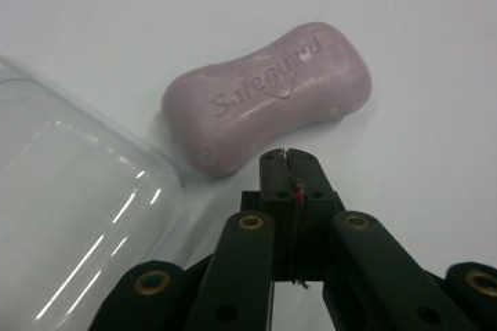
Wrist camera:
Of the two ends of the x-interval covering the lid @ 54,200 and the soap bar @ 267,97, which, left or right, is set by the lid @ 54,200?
left
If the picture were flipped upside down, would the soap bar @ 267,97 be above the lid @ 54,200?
no
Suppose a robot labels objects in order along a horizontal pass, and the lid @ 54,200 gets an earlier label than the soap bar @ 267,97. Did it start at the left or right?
left
